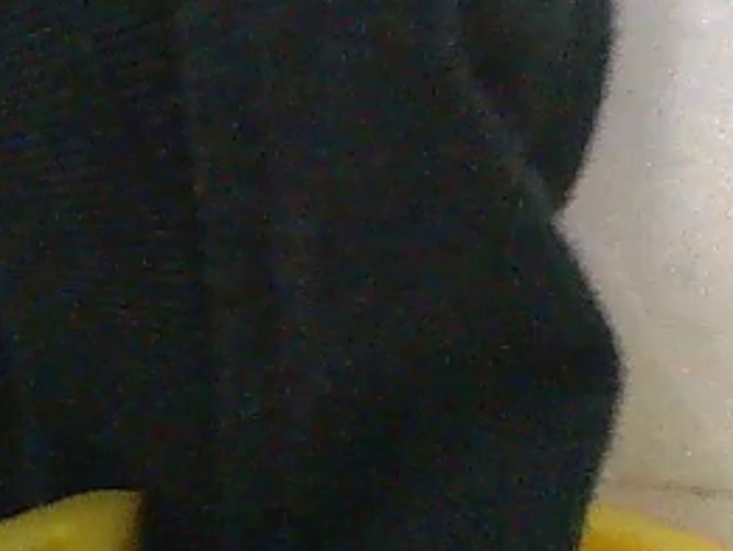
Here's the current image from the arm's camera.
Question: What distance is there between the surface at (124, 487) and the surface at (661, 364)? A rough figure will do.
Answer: 4 centimeters

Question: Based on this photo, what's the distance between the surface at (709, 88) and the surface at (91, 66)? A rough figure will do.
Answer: approx 5 centimeters

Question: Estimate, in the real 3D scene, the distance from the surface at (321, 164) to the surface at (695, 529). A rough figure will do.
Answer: About 5 centimeters, straight-line.

